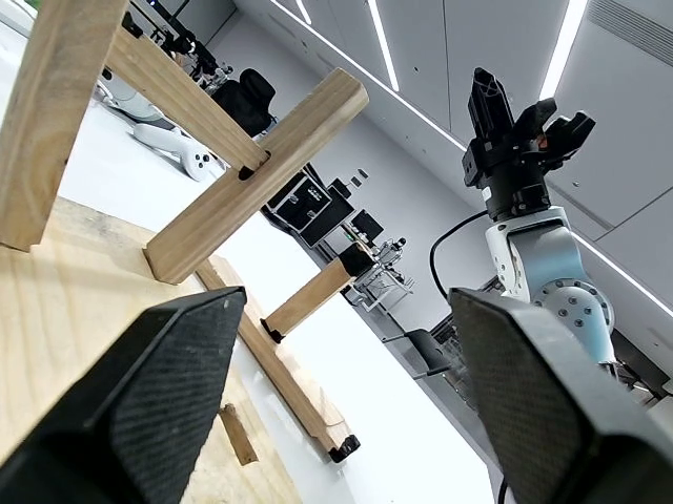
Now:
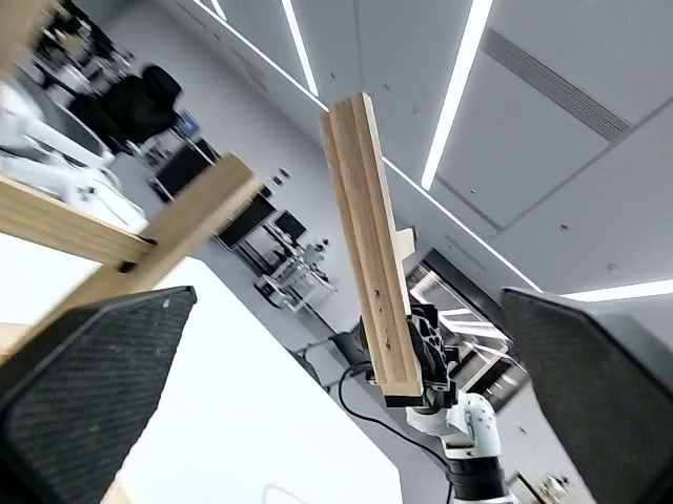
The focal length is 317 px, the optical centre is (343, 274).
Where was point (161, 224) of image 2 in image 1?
[274, 137]
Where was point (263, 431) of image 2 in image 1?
[349, 383]
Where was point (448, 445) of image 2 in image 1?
hidden
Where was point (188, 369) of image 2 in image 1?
hidden
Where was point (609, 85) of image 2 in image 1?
out of view
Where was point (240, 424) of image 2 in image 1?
[328, 371]
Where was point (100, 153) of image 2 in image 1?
hidden
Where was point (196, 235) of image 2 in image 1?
[306, 146]
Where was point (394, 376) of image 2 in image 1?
hidden
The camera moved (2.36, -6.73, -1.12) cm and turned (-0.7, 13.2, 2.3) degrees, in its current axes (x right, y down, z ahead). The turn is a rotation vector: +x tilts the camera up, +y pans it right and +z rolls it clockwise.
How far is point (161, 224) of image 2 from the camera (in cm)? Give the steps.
Match in image 1: (274, 137)
Lens distortion: small
Corrected for the turn = (274, 137) rotated by (0.7, -13.2, -2.3) degrees = (185, 125)
Parallax in y = 125 − 224 = -99 px
Pixels from centre = 125 − 274 = -149 px
Depth = (focal length × move down − pixels from centre × move ahead) ÷ parallax = (317 × (-6.73) − (-149) × (-1.12)) ÷ (-99) = (-2133.41 − 166.88) ÷ (-99) = -2300.29 ÷ (-99) = 23.2 cm
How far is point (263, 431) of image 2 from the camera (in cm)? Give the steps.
Match in image 1: (349, 383)
Lens distortion: small
Corrected for the turn = (349, 383) rotated by (0.7, -13.2, -2.3) degrees = (280, 382)
Parallax in y = 382 − 431 = -49 px
Pixels from centre = 382 − 274 = 108 px
Depth = (focal length × move down − pixels from centre × move ahead) ÷ parallax = (317 × (-6.73) − 108 × (-1.12)) ÷ (-49) = (-2133.41 − (-120.96)) ÷ (-49) = -2012.45 ÷ (-49) = 41.1 cm
